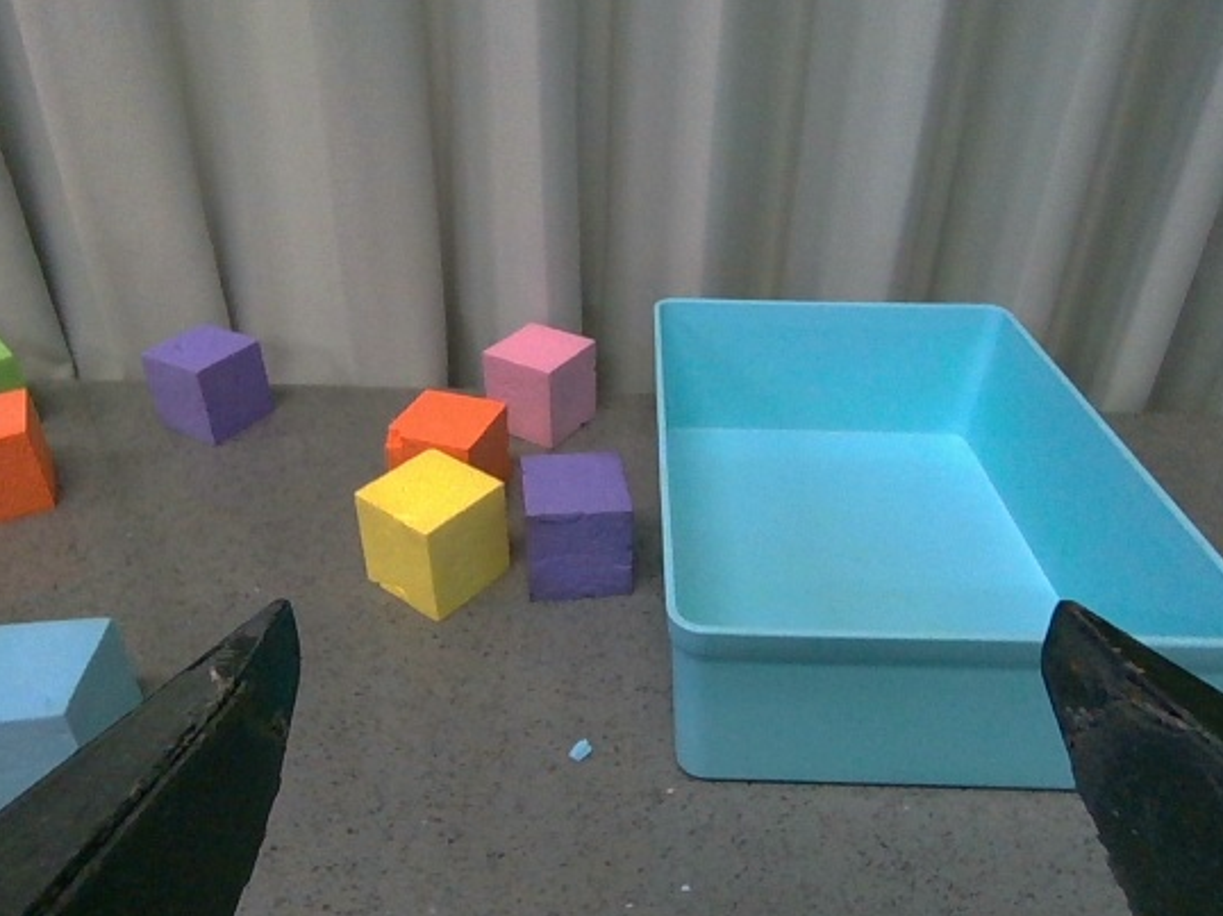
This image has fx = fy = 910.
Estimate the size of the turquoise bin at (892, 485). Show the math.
Real size ≈ 27.8 cm
Opposite edges: (665, 540), (1215, 550)
Size in pixels = √((1215 - 665)² + (550 - 540)²) = 550 px
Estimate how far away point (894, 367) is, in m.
0.640
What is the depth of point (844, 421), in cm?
66.2
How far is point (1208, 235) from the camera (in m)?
0.651
